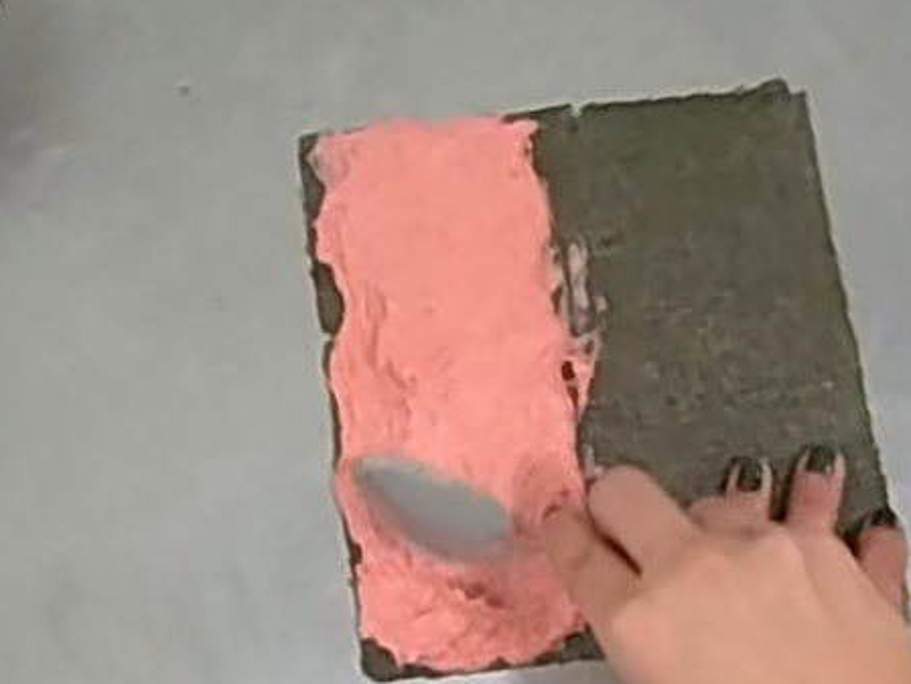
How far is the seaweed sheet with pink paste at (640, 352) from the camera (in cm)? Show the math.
Endpoints: (487, 119), (577, 660)
Real size ~ 18.5 cm
Size in the image = sqrt((577 - 487)**2 + (660 - 119)**2) = 548 px
Focal length ~ 1400 px
Depth = focal length * real size / size in the image = 1400 * 18.5 / 548 = 47.3 cm
